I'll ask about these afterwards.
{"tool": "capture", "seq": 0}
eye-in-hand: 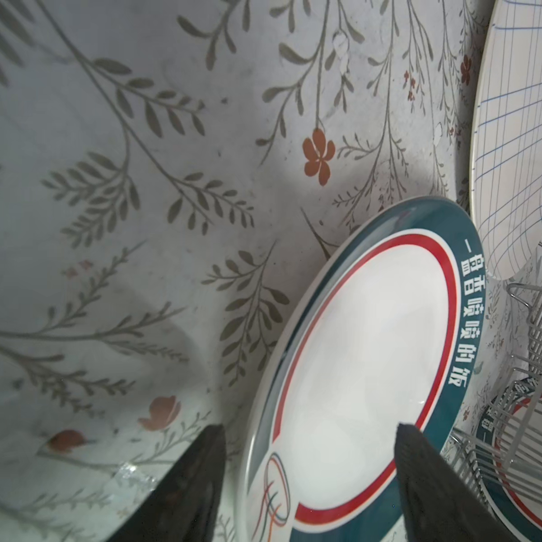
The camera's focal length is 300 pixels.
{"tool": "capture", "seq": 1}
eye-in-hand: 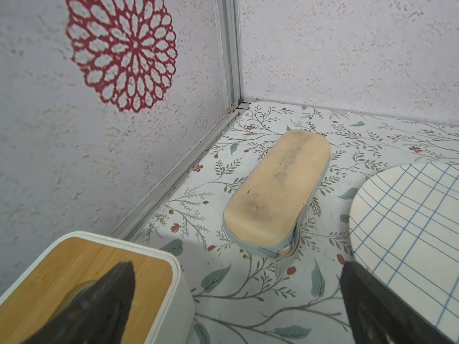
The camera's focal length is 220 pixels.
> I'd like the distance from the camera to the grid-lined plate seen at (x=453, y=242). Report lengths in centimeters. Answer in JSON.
{"estimate_cm": 21.4}
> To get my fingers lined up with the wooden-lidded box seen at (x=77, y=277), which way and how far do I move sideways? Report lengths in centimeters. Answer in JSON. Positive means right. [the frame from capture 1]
{"right_cm": -11.8}
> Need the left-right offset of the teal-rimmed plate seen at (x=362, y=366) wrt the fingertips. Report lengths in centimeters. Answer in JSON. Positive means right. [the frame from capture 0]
{"right_cm": 2.9}
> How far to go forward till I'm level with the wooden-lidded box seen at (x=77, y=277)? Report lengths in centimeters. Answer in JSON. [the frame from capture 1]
{"estimate_cm": 4.7}
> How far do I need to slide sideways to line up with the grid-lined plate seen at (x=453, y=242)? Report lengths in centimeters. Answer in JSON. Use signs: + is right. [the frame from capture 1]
{"right_cm": 21.1}
